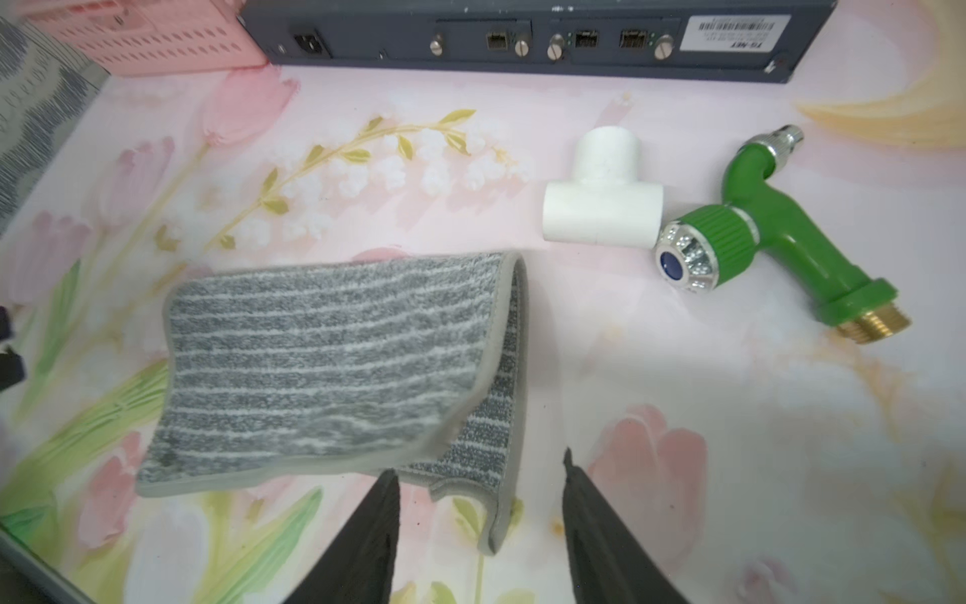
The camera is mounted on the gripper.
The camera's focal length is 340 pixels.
<question>Which of these two is further from the camera: the dishcloth at column 333, row 368, the green plastic tap at column 709, row 244?
Options: the dishcloth | the green plastic tap</question>
<answer>the dishcloth</answer>
<question>How wide is the dishcloth at column 333, row 368, so I know how far to open the claw?
Options: 12.9 centimetres | 8.5 centimetres | 29.3 centimetres | 19.4 centimetres</question>
<answer>12.9 centimetres</answer>
<question>Please estimate how far the green plastic tap at column 709, row 244 lies from the dishcloth at column 333, row 368.
Options: 21.9 centimetres | 46.6 centimetres</question>
<answer>21.9 centimetres</answer>
